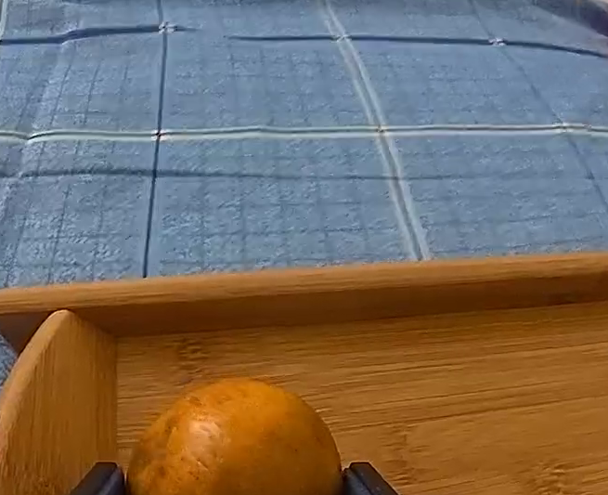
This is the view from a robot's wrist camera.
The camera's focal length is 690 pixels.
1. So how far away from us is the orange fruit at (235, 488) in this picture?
It's 12.6 centimetres away.
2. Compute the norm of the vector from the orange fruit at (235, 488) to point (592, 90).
37.7 centimetres
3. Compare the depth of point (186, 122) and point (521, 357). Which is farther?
Point (186, 122) is the farther one.
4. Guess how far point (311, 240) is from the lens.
It's about 28.1 centimetres away.
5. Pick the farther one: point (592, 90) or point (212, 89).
I'd go with point (592, 90).
